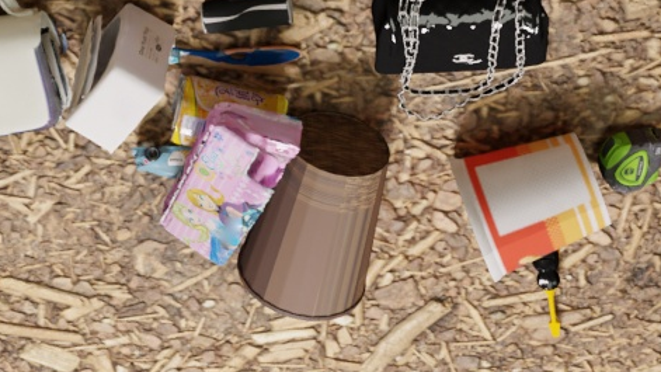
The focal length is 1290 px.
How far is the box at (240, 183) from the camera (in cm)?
119.6
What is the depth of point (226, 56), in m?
1.199
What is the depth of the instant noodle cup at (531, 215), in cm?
124.0
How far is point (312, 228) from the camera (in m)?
1.189
